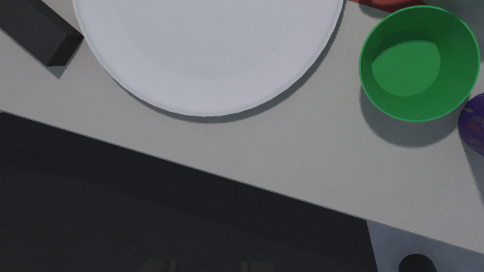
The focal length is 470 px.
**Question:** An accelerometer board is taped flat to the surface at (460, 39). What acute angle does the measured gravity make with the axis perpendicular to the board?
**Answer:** 77°

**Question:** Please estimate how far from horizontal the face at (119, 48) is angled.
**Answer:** 17°

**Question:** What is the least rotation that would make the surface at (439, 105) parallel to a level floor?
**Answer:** 78°

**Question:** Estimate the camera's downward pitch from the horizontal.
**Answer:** 76°

